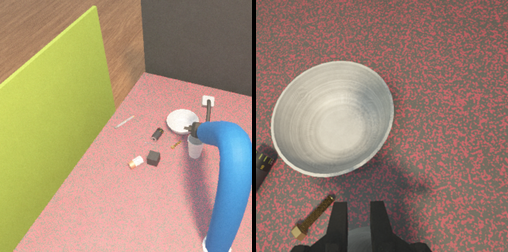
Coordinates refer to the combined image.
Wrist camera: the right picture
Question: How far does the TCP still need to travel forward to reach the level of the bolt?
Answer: Approximately 8.3 cm.

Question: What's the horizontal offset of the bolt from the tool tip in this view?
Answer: Left 5.0 cm.

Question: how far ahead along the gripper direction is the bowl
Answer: Approximately 17.4 cm.

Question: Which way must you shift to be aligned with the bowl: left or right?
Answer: Left.

